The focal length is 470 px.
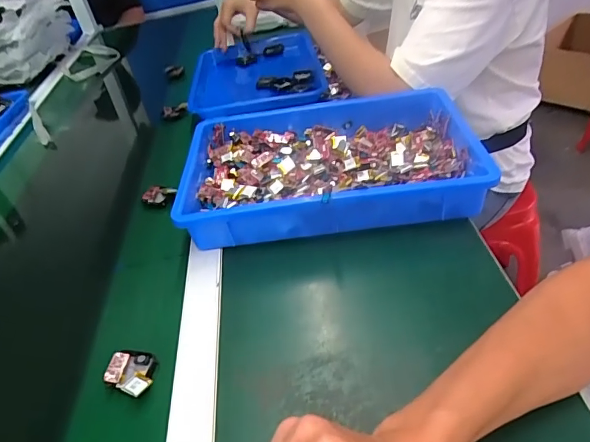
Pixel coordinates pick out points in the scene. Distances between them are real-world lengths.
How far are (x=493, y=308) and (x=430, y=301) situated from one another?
59 mm

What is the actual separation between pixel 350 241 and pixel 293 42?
0.650m

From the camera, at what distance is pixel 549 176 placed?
1.618 metres

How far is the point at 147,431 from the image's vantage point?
1.432 feet

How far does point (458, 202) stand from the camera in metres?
0.527

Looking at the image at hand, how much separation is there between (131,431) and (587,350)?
0.397 metres

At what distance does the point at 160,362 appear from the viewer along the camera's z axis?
454 mm

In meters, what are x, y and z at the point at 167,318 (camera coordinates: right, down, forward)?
(-0.138, 0.105, 0.505)

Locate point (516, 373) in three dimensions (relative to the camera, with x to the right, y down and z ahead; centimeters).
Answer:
(15.9, 10.9, 33.4)

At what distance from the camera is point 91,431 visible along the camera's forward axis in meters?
0.438

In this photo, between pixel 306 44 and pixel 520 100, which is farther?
pixel 306 44

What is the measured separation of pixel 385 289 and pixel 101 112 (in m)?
1.499

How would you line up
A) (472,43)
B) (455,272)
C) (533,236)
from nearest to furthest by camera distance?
1. (455,272)
2. (472,43)
3. (533,236)

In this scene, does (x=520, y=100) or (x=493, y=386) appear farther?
(x=520, y=100)

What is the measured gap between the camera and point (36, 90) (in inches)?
42.97

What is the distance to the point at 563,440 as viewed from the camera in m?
0.346

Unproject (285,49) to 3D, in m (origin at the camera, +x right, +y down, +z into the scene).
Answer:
(-0.020, -0.383, 1.038)

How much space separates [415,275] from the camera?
1.640 feet

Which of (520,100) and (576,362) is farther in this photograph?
(520,100)

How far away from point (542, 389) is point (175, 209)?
402 mm

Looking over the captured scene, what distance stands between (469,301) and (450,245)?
3.20 inches

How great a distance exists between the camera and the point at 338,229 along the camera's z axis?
21.85 inches

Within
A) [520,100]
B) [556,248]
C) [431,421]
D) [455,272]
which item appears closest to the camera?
[431,421]
